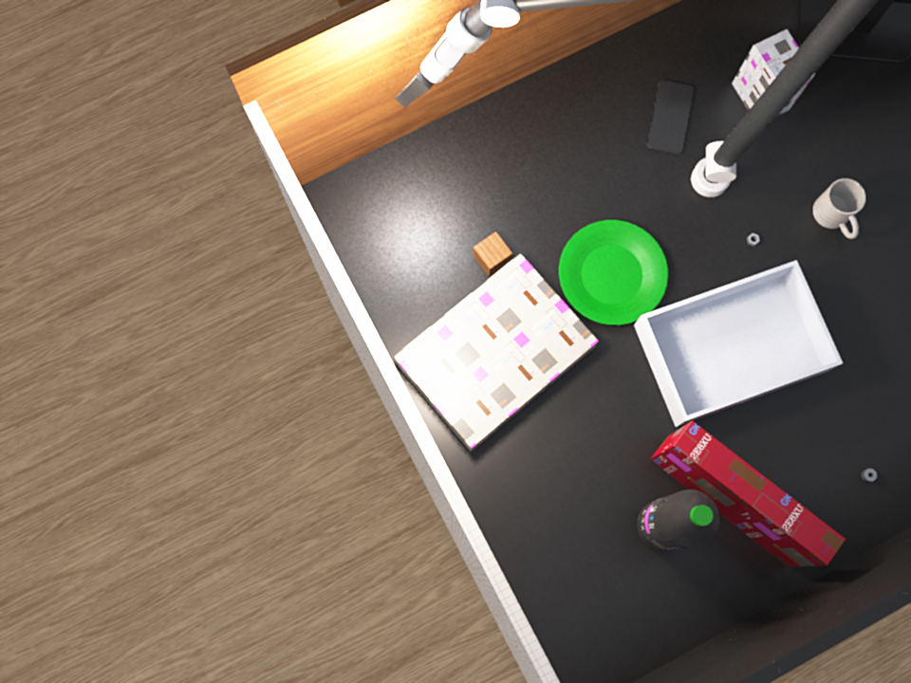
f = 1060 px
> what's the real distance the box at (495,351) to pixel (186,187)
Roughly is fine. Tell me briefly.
The distance separating the box at (495,351) and pixel (186,187) is roughly 1.3m.
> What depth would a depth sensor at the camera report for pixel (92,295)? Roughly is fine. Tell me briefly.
The camera sees pixel (92,295) at a depth of 2.8m.
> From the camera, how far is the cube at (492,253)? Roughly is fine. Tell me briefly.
The cube at (492,253) appears at a camera distance of 1.9m.
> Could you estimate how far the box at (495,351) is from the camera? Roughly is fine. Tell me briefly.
In camera coordinates, the box at (495,351) has a depth of 1.9m.
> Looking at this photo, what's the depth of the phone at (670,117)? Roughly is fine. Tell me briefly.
Measured from the camera, the phone at (670,117) is 2.0m away.
